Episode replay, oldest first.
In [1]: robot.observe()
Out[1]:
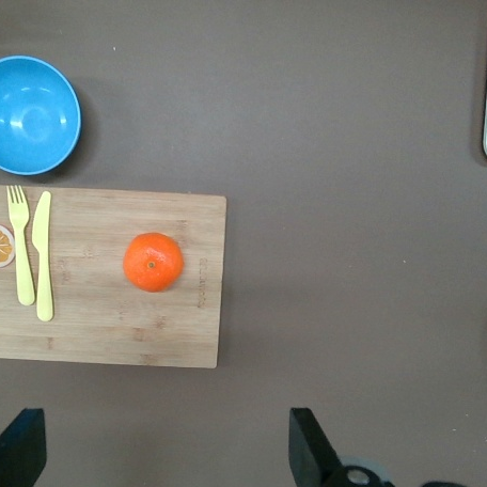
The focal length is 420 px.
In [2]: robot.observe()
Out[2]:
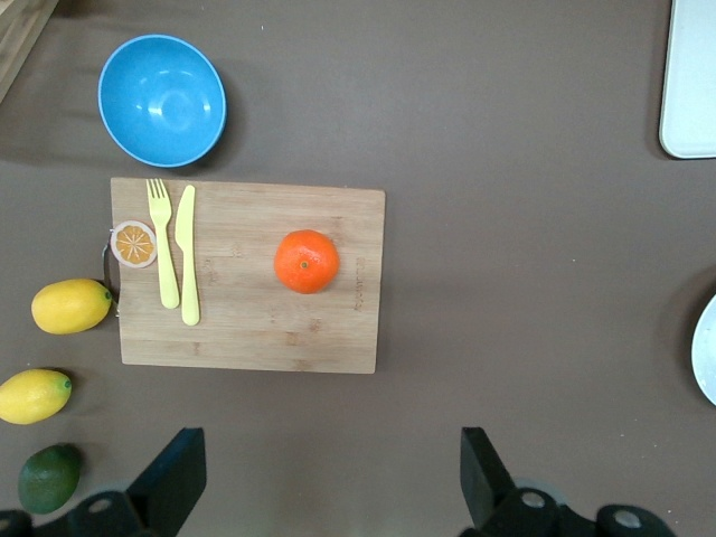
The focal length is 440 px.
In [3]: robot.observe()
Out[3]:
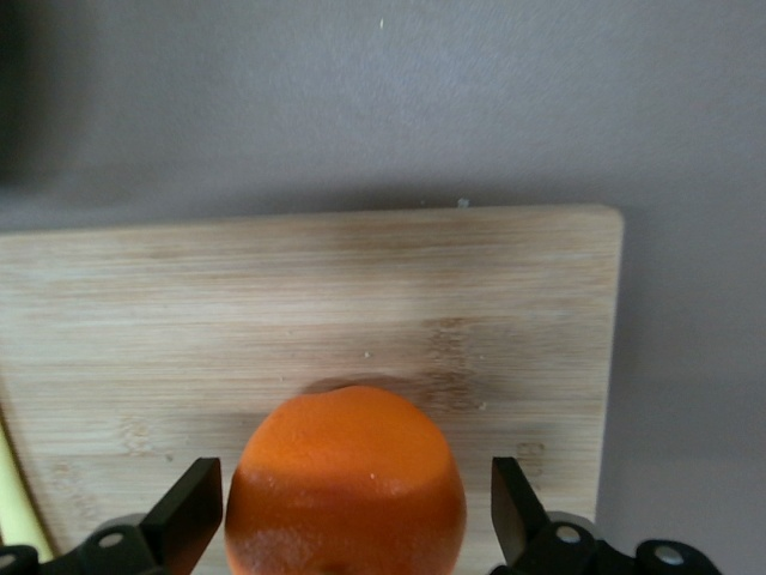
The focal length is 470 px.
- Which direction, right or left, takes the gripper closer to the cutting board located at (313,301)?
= left
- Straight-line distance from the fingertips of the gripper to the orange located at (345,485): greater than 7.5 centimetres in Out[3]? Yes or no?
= No
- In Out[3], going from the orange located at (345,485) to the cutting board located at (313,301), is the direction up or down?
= up
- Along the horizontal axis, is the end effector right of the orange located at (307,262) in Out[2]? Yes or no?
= Yes
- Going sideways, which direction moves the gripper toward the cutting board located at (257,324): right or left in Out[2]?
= left
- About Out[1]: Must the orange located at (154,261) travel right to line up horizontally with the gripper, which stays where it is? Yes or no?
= Yes
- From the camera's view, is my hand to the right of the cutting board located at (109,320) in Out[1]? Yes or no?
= Yes
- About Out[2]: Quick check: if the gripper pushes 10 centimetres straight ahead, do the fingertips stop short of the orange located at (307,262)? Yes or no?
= Yes
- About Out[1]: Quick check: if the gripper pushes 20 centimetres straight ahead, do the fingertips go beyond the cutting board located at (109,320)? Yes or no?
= No
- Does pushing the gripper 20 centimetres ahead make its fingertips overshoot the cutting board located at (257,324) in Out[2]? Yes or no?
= No
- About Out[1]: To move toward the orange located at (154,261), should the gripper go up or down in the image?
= up
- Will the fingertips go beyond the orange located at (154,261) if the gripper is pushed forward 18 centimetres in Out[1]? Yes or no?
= No
